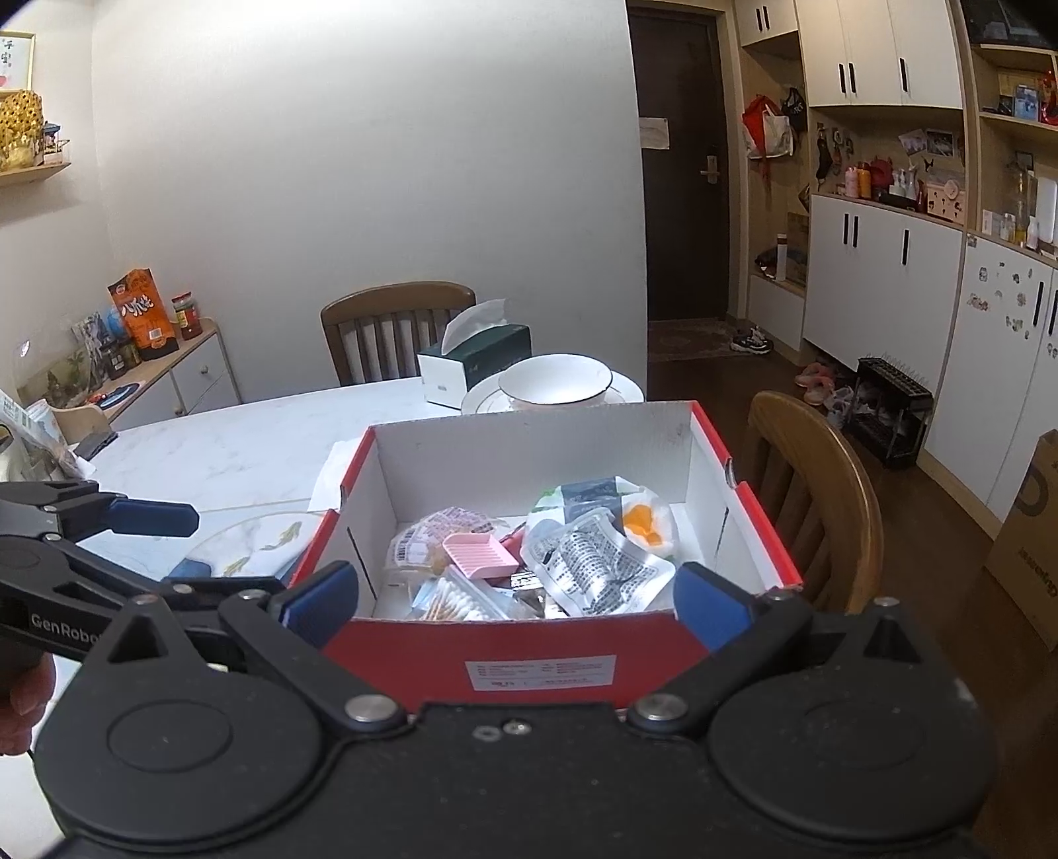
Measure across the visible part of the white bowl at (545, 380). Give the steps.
True size ~ 11.8 cm
Edge pixels: (498, 384), (612, 376)
Size in the image = sqrt((612 - 498)**2 + (384 - 376)**2) = 114 px
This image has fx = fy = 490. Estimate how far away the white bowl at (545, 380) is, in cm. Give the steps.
Distance = focal length * true size / size in the image = 490 * 11.8 / 114 = 50.7 cm
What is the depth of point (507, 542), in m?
0.39
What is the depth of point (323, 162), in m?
1.07
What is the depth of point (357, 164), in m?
1.09
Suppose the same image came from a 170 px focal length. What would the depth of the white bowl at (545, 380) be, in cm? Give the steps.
Distance = focal length * true size / size in the image = 170 * 11.8 / 114 = 17.6 cm
